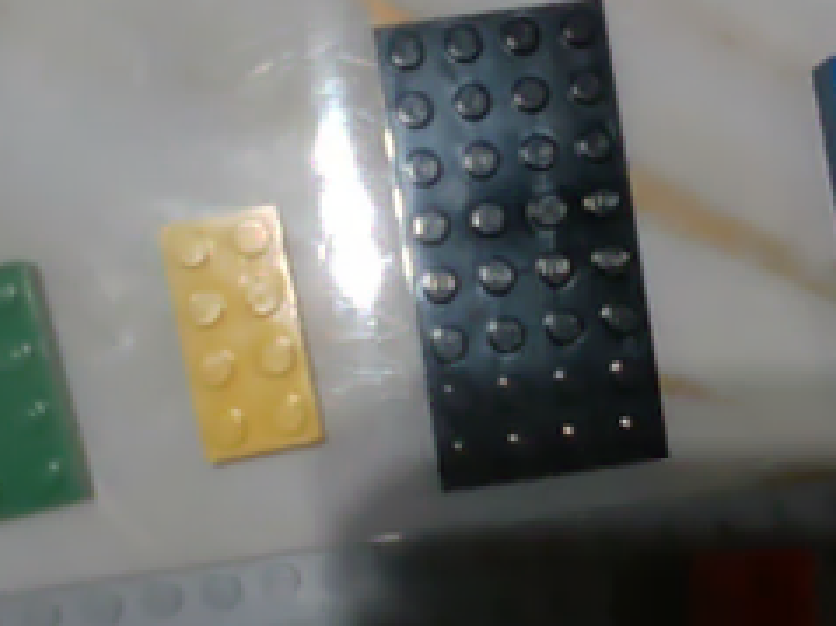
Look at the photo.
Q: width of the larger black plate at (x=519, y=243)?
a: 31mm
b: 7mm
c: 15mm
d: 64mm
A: a
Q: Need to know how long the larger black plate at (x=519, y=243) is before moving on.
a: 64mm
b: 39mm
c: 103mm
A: a
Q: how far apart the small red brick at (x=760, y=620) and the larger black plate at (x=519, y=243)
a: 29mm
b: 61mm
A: b
